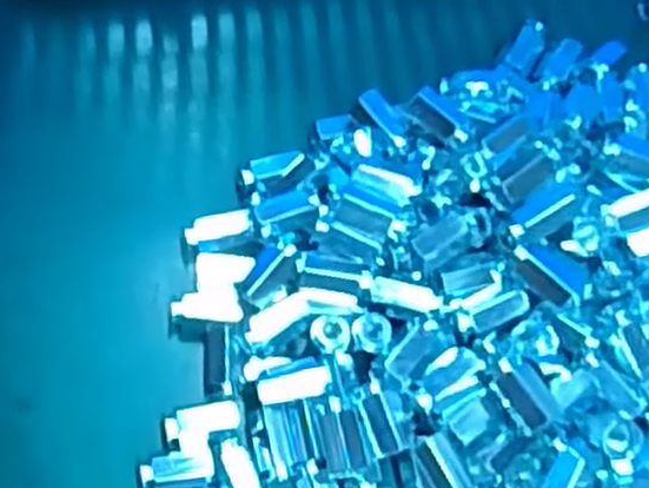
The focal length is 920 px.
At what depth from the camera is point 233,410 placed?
0.862ft

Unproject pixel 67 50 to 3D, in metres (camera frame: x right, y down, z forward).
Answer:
(-0.093, -0.070, 0.328)

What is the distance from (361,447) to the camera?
266mm

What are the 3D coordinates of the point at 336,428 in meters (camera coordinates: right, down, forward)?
(0.003, 0.054, 0.265)

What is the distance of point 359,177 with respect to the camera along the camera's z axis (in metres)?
0.290

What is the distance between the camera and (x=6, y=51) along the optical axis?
317 millimetres

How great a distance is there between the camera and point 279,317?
0.267 meters

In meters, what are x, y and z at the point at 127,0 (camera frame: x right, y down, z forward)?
(-0.071, -0.086, 0.329)

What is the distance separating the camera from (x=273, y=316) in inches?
10.50

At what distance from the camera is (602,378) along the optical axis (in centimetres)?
27.7

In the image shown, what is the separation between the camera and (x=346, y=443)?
265mm

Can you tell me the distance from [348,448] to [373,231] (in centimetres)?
6.4

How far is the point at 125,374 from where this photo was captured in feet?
0.895
